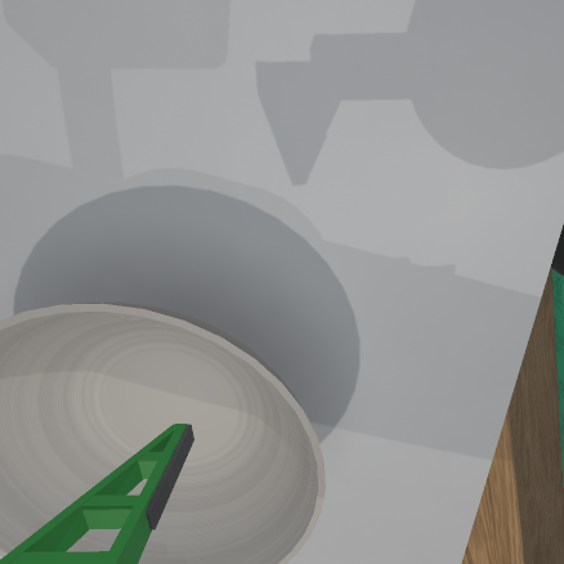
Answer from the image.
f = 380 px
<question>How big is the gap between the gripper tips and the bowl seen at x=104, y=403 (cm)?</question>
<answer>Roughly 16.0 cm.</answer>
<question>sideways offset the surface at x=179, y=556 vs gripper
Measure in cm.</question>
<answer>Something like 9.1 cm to the left.</answer>
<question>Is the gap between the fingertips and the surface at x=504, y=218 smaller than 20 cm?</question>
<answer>Yes.</answer>
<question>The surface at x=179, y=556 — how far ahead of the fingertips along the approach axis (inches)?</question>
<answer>Roughly 1.8 in.</answer>
